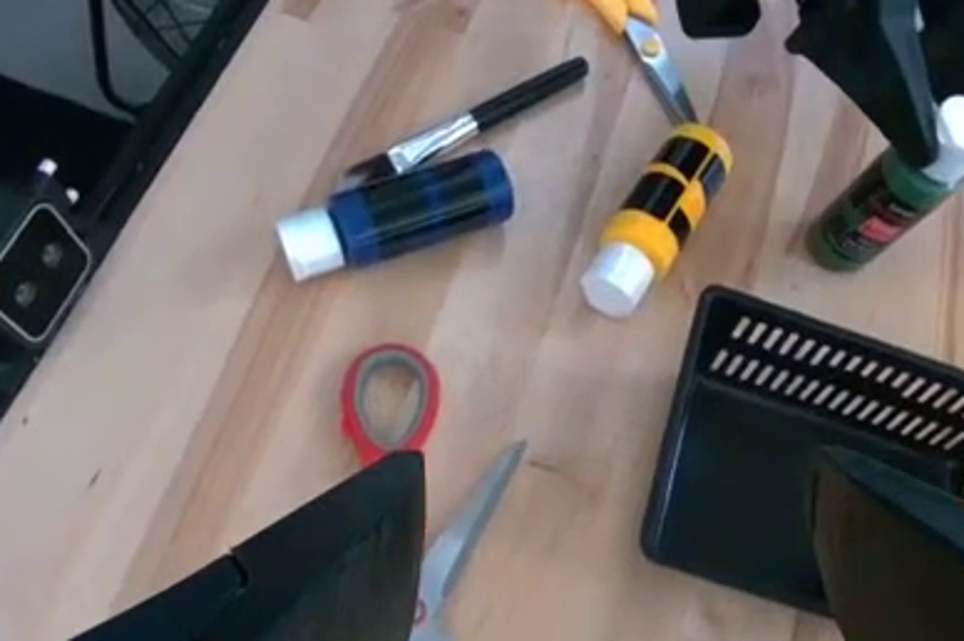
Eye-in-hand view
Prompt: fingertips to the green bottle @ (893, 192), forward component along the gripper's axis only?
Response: About 24 centimetres.

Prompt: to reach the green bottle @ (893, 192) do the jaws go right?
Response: Yep.

